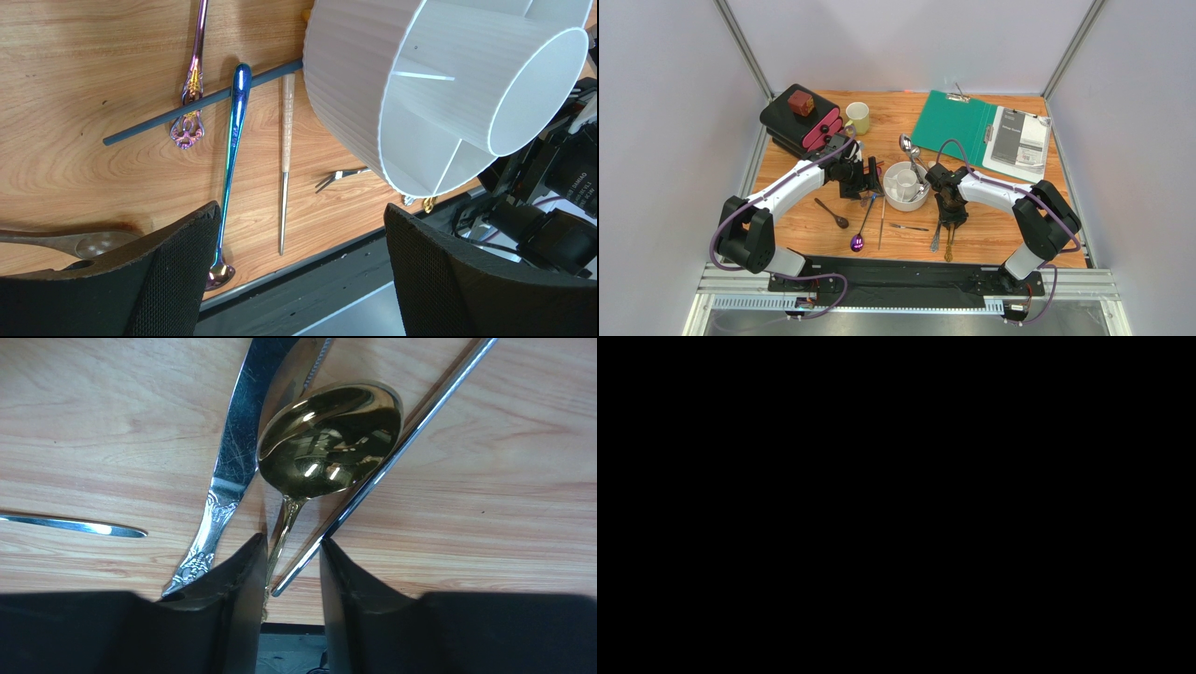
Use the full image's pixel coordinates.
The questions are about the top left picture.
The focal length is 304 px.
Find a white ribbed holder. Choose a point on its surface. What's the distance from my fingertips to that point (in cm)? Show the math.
Where the fingertips would meet: at (300, 209), depth ≈ 14.9 cm
White ribbed holder: at (364, 91), depth ≈ 13.9 cm
Ahead = object depth − fingertip depth = 13.9 − 14.9 = -1.0 cm
Right of the fingertips ≈ 2.9 cm
Down from the fingertips ≈ -5.5 cm
Distance = √(ahead² + right² + down²) = √((-1.0)² + 2.9² + (-5.5)²) = 6.3 cm
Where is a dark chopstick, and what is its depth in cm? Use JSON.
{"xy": [147, 125], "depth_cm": 16.8}
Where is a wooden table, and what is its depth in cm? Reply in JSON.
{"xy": [83, 161], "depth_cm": 17.3}
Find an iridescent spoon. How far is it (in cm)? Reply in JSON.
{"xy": [232, 161], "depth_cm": 20.7}
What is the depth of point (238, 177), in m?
0.232
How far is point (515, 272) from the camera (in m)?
0.069
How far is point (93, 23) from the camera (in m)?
0.143
